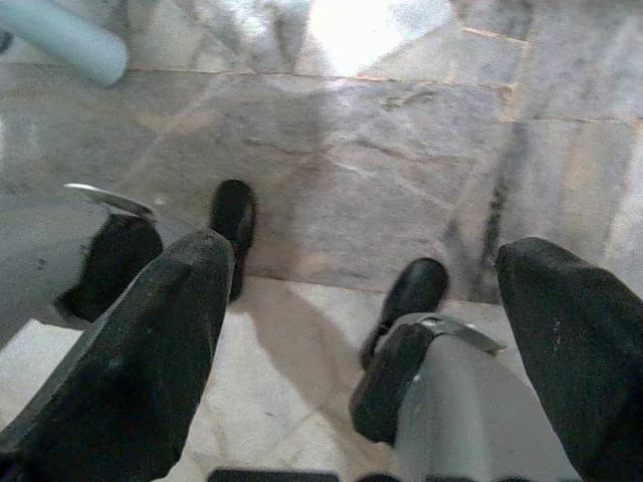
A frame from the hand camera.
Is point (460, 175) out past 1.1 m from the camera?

no

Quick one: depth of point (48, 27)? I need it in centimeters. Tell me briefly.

Point (48, 27) appears at a camera distance of 53.1 cm.

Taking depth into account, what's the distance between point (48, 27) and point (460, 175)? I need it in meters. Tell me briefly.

In the real scene, point (48, 27) and point (460, 175) are separated by 0.586 m, point to point.

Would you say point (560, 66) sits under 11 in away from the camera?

no

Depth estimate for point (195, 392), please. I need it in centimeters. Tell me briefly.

Seen from the camera, point (195, 392) lies at a depth of 7.8 cm.

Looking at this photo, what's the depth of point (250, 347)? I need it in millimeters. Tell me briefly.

The range from the camera to point (250, 347) is 641 mm.

